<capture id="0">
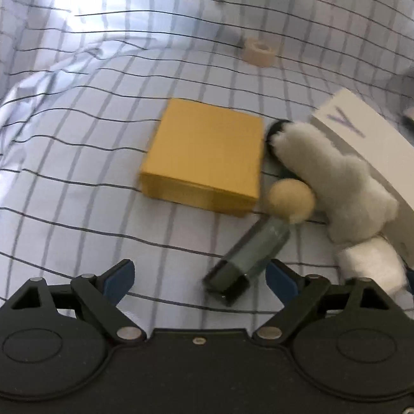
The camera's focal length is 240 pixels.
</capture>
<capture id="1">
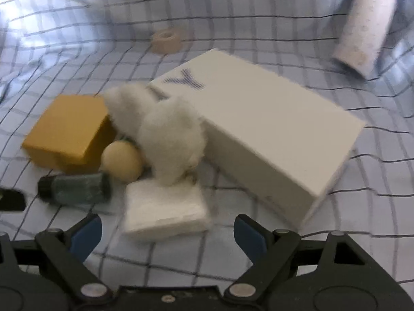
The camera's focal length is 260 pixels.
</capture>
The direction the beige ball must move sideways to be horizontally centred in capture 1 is right.
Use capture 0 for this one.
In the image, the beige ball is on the right.
